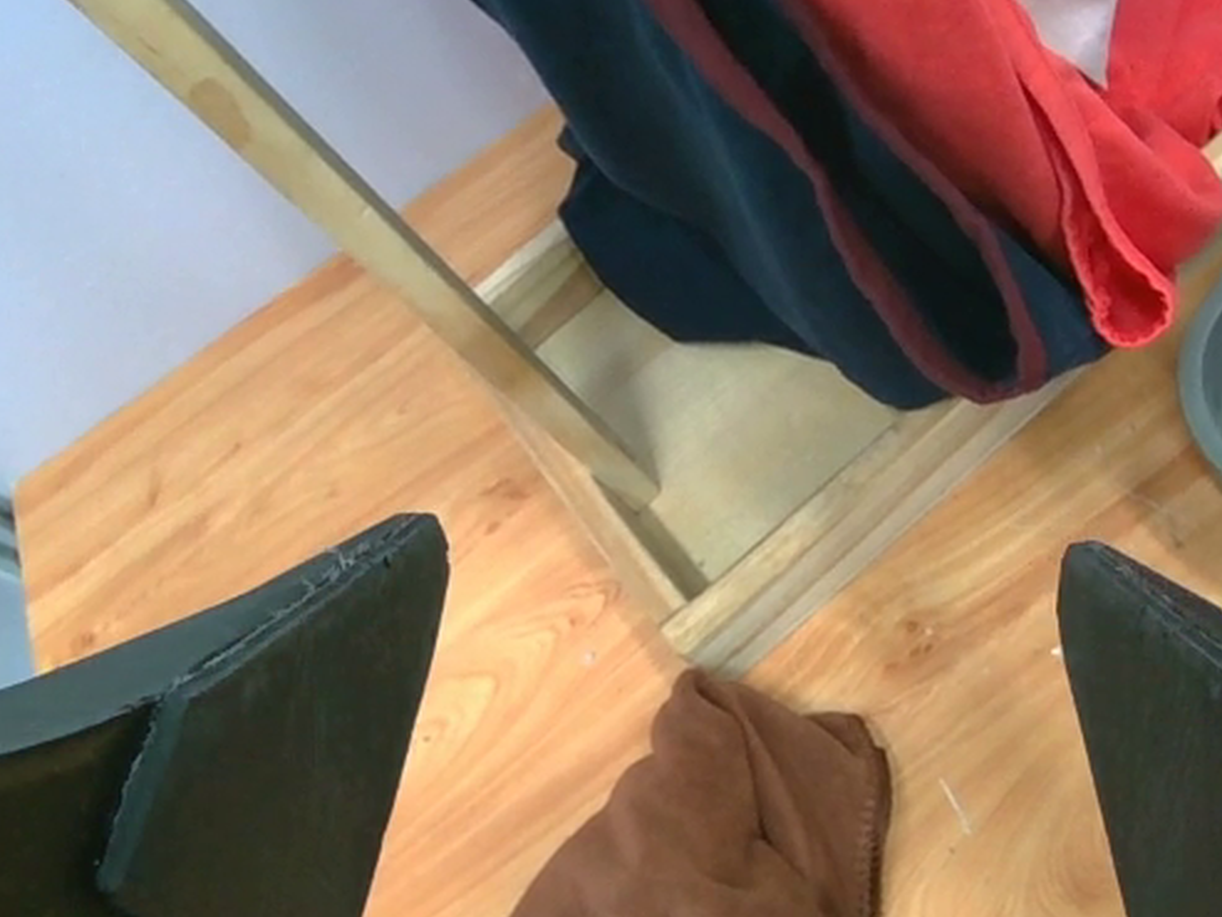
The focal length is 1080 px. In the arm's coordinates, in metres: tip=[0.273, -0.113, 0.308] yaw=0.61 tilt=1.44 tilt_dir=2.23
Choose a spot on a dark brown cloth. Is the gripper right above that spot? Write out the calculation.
Dark brown cloth: at (700, 900)
Going straight down, the gripper lands at: (1037, 880)
Offset right in the picture ~ -0.106 m
Offset up in the picture ~ -0.011 m
Picture right, in the arm's axes = (cos(yaw), sin(yaw)) = (cos(0.61), sin(0.61)) = (0.820, 0.573)
Picture up, in the arm's axes = (-sin(yaw), cos(yaw)) = (-0.573, 0.820)
Move = offset right * picture right + offset up * picture up = -0.106 * (0.820, 0.573) + (-0.011) * (-0.573, 0.820) = (-0.081, -0.070) m
Target = tip + move = (0.273, -0.113) + (-0.081, -0.070) = (0.192, -0.183) m
Length of the move = sqrt((-0.081)**2 + (-0.070)**2) = 0.107 m
Lined up (within 0.02 m)? 0.107 >= 0.02, so no
